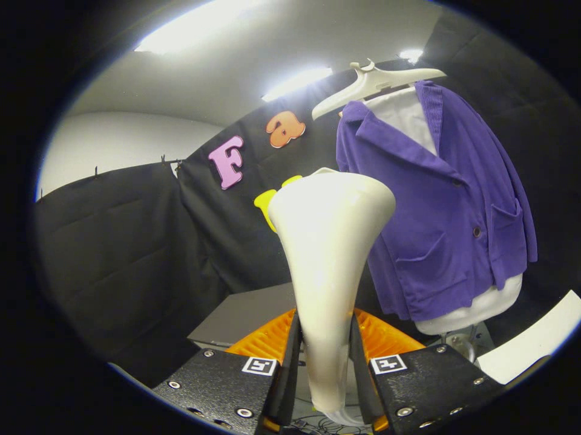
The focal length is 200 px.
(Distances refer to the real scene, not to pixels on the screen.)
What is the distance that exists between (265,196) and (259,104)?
2419 millimetres

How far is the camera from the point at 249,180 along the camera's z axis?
1120 mm

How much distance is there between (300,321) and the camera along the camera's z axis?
0.373ft

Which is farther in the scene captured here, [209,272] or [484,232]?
[209,272]

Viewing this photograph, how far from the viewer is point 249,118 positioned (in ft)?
3.534

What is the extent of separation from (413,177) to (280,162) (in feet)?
2.734

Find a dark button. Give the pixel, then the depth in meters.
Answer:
(475, 231), 0.262 meters

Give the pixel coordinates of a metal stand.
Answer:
(462, 344)

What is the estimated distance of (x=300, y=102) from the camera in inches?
38.69

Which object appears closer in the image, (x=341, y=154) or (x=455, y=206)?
(x=455, y=206)

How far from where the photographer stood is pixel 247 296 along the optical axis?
2.073 ft

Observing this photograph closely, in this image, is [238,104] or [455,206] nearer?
[455,206]

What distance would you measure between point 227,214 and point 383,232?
38.13 inches

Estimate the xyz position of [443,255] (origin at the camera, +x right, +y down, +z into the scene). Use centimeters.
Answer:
(31.2, 9.0, 31.2)

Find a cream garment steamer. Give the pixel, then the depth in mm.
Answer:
(328, 241), 120 mm

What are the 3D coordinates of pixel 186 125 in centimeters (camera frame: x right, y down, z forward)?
(-134.3, -129.5, 197.0)

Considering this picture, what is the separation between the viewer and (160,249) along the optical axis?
3.085 ft

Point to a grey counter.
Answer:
[250, 313]

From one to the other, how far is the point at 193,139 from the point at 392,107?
2346 mm

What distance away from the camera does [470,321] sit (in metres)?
0.272

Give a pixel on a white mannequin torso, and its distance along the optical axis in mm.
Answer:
(474, 311), 264 mm

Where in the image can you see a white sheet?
[534, 341]

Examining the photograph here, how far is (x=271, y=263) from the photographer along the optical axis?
1.114 m
